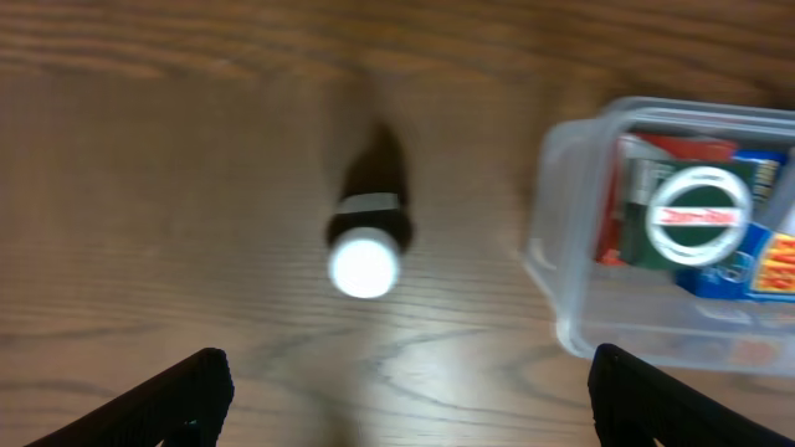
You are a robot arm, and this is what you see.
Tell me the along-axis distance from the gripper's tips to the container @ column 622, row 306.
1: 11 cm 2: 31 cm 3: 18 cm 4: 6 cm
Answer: 3: 18 cm
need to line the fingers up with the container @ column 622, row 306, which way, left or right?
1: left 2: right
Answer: 2: right
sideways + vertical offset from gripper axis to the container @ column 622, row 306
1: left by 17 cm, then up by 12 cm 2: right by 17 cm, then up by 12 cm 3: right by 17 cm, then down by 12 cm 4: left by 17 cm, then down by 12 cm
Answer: 3: right by 17 cm, then down by 12 cm
